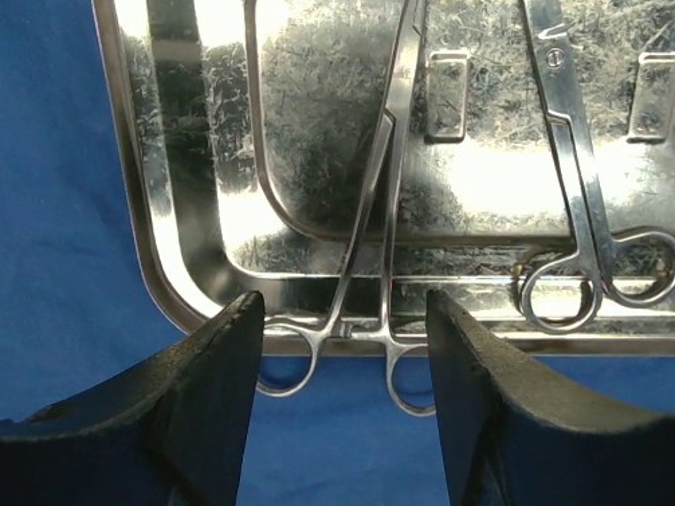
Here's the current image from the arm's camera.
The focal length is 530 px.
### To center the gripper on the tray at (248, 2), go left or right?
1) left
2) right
1

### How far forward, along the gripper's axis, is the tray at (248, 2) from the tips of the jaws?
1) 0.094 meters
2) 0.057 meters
2

